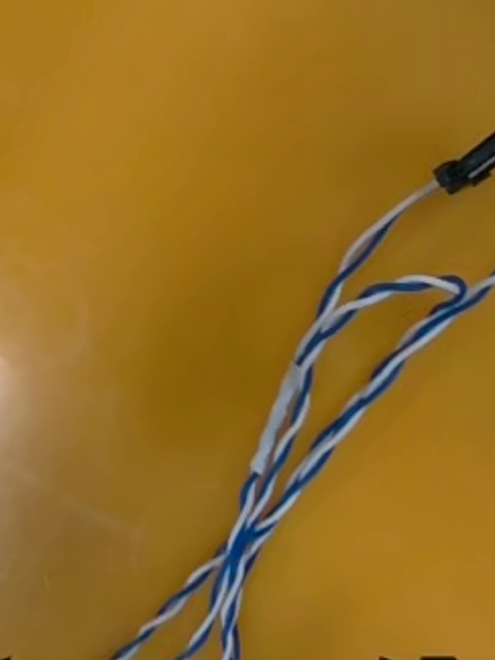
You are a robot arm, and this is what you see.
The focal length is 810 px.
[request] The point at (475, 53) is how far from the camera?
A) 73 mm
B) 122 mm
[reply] B)
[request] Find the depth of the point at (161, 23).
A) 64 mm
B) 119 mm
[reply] B)
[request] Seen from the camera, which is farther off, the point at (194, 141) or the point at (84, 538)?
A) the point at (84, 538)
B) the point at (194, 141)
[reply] A)
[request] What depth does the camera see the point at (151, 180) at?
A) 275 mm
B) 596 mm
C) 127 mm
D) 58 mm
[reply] C)
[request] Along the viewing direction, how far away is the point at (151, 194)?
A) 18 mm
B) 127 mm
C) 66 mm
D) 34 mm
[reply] B)
